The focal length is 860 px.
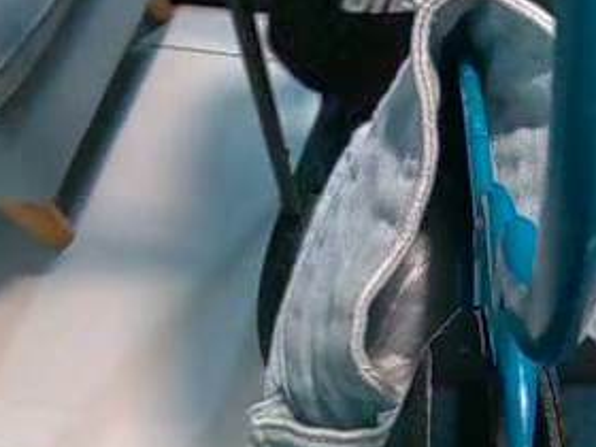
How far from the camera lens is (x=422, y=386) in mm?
80

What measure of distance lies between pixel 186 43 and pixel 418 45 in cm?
103.2

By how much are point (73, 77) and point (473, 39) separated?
800 mm

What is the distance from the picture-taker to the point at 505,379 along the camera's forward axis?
7.9 cm

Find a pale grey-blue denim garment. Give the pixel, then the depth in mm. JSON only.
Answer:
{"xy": [369, 356], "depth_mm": 128}

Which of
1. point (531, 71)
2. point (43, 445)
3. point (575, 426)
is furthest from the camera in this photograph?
point (43, 445)

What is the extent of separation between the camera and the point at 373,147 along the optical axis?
0.141 m

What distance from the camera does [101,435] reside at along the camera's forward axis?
85.1 cm

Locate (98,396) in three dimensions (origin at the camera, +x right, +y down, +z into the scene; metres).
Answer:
(-0.187, 0.166, 0.872)

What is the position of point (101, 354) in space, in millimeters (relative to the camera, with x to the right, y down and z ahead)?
(-190, 128, 895)

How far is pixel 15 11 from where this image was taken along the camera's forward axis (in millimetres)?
746

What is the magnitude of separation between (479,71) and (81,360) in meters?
0.810

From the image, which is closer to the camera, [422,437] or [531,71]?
[422,437]

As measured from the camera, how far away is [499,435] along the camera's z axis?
0.076 metres

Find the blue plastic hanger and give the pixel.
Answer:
(592,41)

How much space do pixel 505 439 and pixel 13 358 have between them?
884mm

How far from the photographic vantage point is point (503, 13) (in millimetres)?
130

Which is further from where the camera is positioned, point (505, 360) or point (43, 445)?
point (43, 445)

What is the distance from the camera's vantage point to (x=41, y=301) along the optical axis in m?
0.930
